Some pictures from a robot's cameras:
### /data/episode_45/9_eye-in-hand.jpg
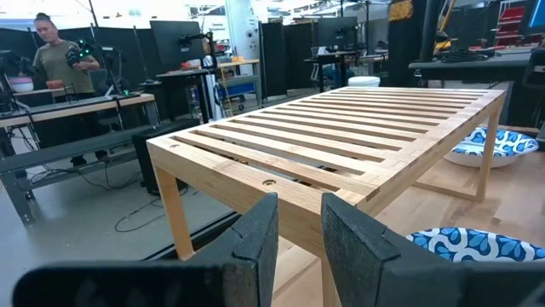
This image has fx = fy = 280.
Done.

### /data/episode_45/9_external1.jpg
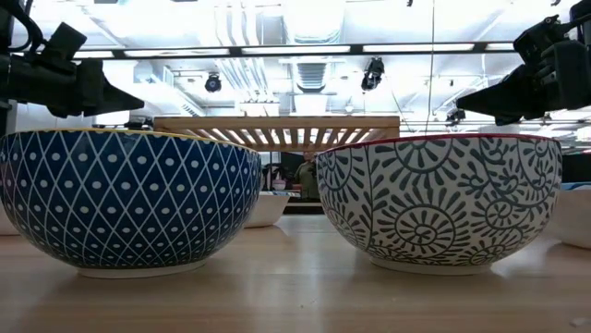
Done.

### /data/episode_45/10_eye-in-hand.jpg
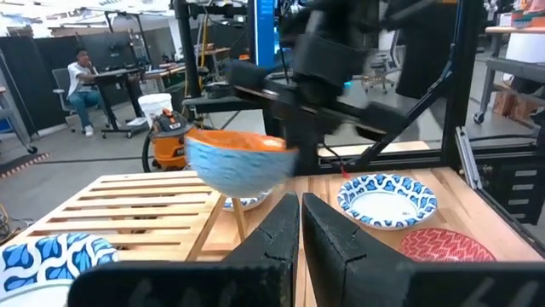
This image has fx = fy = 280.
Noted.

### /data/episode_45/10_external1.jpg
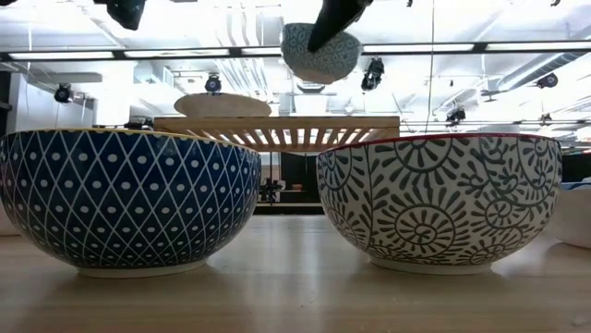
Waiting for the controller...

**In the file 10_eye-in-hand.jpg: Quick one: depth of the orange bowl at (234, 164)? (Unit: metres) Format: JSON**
{"estimate_m": 0.25}

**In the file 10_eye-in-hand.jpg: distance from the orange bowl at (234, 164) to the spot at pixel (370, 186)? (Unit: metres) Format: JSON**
{"estimate_m": 0.46}

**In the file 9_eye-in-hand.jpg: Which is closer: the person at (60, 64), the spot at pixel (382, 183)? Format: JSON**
{"estimate": "spot at pixel (382, 183)"}

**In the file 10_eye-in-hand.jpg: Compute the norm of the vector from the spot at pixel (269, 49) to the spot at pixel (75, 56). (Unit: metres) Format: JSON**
{"estimate_m": 4.81}

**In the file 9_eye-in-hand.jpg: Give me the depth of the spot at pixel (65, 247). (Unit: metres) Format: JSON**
{"estimate_m": 1.79}

